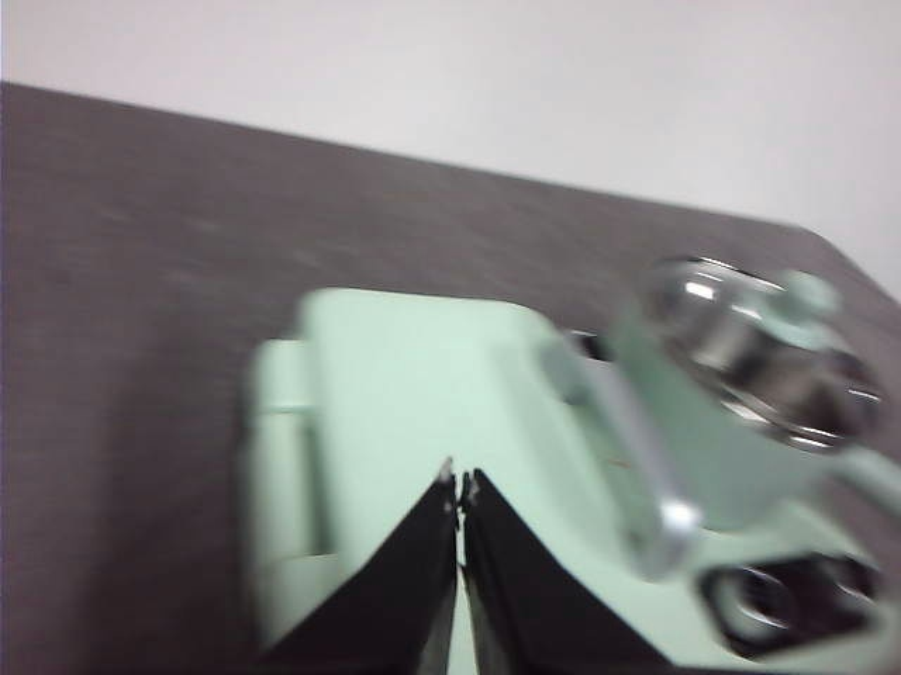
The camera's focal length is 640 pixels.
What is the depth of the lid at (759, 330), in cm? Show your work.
Actual span ≈ 14.5 cm
Opposite edges: (679, 260), (871, 428)
Span in pixels = sqrt((871 - 679)^2 + (428 - 260)^2) = 255 px
Distance = focal length * actual span / span in pixels = 640 * 14.5 / 255 = 36.4 cm
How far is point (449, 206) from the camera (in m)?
0.686
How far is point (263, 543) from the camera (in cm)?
26.7
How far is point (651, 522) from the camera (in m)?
0.289
